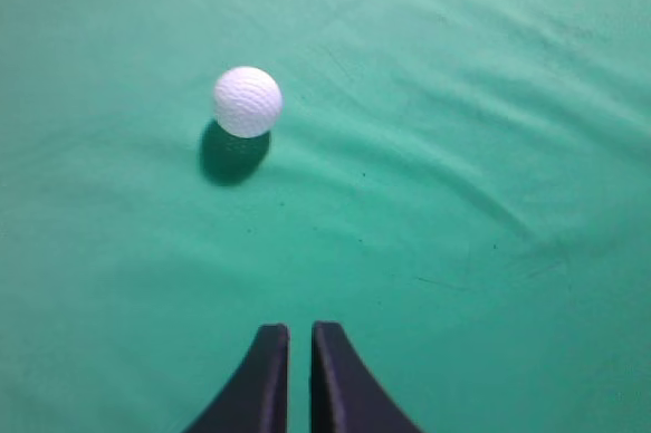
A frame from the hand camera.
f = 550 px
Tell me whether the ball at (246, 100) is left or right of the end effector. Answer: Left
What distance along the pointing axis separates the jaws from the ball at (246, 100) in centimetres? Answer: 20.7 cm
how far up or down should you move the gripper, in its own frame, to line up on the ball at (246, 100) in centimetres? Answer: Up: 2.6 cm
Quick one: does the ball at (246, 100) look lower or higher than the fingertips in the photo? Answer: Higher
